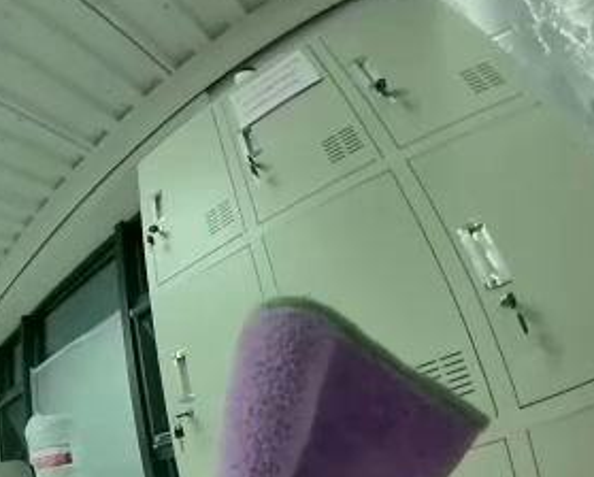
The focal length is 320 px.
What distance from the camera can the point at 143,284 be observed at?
78.12 inches

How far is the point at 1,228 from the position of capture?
2.09 meters

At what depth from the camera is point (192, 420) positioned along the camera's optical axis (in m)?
0.54

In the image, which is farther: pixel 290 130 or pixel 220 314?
pixel 290 130

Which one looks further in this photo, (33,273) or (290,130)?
(33,273)

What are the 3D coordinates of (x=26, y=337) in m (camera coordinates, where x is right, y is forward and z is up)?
(-2.760, 2.510, -0.866)

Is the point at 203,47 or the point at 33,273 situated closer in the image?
the point at 203,47

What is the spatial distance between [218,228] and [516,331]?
1.890 ft

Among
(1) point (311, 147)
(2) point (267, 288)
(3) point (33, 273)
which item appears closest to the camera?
(2) point (267, 288)

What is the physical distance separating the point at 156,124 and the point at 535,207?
1.83m

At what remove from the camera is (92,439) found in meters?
1.67

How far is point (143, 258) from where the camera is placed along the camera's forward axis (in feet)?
6.95

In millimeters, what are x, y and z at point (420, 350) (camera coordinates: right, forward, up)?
(181, 432, -153)

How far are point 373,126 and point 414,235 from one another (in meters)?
0.24

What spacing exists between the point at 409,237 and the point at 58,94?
2.07m

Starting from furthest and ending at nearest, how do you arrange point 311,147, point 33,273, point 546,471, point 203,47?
point 33,273
point 203,47
point 311,147
point 546,471

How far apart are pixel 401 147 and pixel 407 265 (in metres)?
0.22

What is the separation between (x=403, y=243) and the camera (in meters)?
0.51

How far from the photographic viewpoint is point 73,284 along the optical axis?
244.5 cm

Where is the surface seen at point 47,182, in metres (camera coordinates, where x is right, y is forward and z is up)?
(-1.773, 1.999, 0.505)

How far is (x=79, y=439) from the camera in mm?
1220

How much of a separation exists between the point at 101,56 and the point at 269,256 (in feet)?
5.66

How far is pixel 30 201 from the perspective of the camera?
204.8 cm
